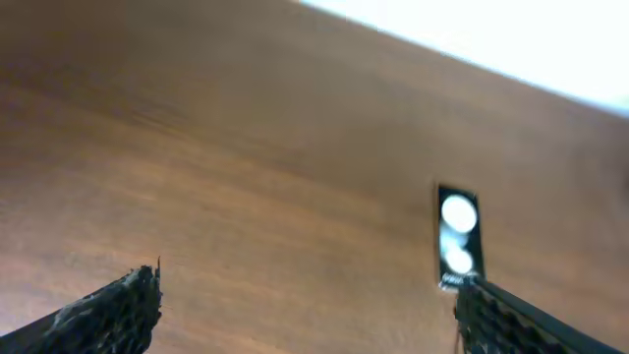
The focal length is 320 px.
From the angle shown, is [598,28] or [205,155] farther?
[598,28]

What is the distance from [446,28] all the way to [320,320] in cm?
60.1

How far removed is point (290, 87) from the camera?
51.8cm

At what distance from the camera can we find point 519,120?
586 millimetres

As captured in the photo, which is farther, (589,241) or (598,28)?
(598,28)

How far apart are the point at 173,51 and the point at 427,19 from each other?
47.9 cm

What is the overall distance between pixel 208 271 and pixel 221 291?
0.027m

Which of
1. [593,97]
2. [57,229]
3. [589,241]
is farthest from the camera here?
[593,97]

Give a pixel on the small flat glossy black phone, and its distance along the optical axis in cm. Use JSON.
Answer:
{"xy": [459, 239], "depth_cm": 44.9}

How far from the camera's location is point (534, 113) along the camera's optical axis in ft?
1.979

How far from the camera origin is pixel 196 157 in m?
0.432

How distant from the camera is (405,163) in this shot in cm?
49.2

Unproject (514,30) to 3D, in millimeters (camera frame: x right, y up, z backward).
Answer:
(410, 301, -647)

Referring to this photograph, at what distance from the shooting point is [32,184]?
378 millimetres

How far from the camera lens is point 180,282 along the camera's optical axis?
36.0 centimetres

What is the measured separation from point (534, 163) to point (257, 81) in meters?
0.487

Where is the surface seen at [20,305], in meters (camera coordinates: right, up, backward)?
(-0.301, -0.130, -0.324)

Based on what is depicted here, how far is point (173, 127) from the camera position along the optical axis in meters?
0.447
